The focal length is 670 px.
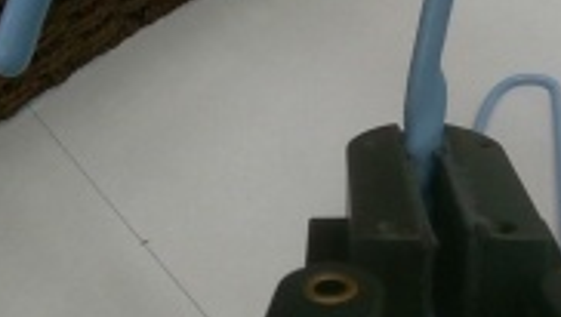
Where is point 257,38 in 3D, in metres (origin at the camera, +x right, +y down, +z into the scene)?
(-0.010, -0.058, 0.326)

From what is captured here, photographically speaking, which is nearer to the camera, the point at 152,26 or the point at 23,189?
the point at 23,189

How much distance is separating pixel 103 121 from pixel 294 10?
105 millimetres

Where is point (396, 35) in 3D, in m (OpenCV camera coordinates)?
(0.056, -0.059, 0.319)

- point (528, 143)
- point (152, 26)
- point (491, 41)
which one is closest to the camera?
point (528, 143)

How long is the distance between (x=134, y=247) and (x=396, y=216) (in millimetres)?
211

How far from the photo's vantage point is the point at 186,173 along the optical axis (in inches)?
11.51

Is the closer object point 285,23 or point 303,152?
point 303,152

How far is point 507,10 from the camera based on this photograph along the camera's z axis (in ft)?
1.048

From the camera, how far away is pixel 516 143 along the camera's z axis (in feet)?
0.923

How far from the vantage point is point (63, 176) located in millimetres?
298

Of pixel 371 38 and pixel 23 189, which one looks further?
pixel 371 38

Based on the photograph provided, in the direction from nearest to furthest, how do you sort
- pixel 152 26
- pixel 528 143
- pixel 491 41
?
pixel 528 143 < pixel 491 41 < pixel 152 26

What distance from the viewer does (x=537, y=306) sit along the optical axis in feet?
0.230

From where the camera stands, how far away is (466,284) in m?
0.077

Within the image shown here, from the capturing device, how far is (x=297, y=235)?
0.272m

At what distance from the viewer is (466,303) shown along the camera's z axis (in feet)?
0.252

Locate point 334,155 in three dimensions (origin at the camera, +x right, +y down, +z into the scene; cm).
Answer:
(2.4, -0.1, 28.9)

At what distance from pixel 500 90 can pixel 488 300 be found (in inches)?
9.31

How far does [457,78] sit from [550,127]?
47 millimetres

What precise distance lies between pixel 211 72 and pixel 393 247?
25.1 centimetres

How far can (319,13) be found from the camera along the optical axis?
33.0 cm

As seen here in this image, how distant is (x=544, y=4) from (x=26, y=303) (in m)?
0.268
